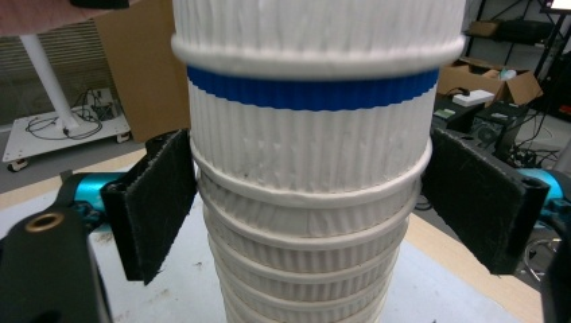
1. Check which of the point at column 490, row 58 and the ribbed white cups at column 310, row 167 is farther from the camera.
point at column 490, row 58
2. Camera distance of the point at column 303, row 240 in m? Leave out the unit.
0.068
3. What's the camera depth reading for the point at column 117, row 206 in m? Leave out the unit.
0.064
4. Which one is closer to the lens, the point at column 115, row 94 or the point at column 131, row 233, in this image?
point at column 131, row 233
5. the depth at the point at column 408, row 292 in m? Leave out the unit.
0.344
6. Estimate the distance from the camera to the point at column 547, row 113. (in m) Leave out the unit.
2.278
